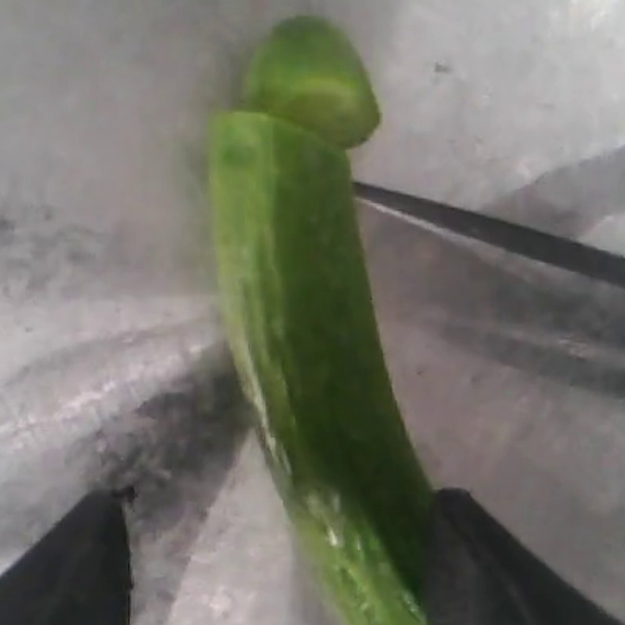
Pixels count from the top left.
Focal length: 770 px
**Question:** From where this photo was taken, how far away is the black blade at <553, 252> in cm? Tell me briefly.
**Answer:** About 15.5 cm from the camera.

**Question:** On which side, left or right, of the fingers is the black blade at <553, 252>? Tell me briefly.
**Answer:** Right, no doubt.

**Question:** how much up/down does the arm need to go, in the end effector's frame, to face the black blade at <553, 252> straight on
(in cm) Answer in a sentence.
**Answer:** Offset is 3.4 cm up.

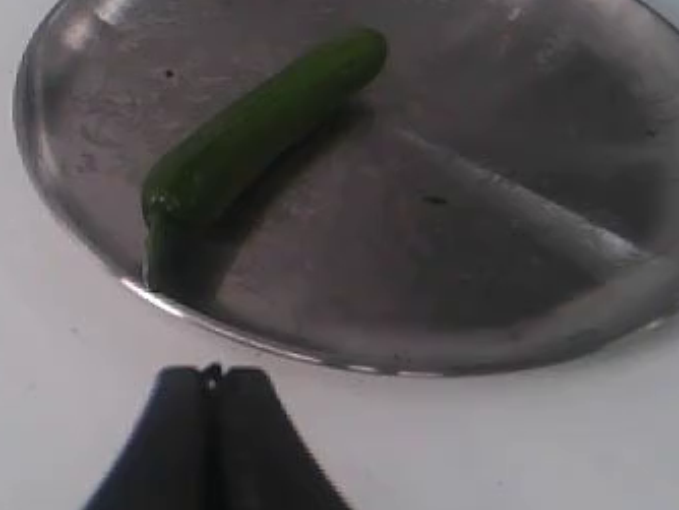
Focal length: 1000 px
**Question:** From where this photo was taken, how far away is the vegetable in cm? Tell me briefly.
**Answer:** About 31.5 cm from the camera.

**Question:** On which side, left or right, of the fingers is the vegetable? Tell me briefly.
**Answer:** Right, no doubt.

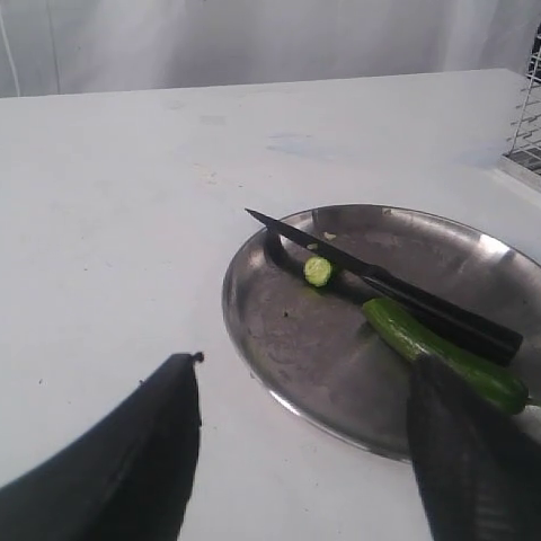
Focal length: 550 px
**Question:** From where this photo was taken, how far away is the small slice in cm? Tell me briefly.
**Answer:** About 39.4 cm from the camera.

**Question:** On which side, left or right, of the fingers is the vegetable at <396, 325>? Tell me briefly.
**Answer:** Right, no doubt.

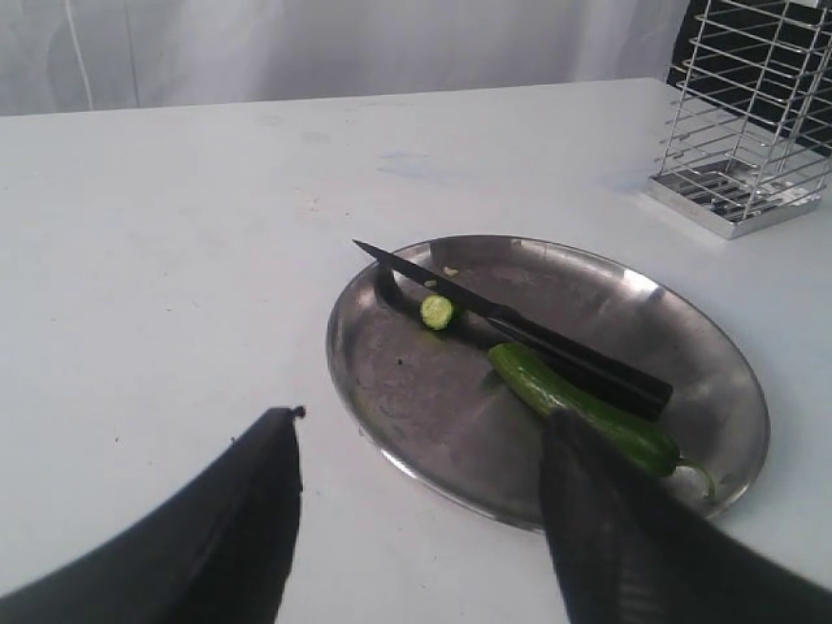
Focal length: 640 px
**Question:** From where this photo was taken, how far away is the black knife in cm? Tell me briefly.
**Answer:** About 37.2 cm from the camera.

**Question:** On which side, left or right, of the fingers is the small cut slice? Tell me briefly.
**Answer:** Right, no doubt.

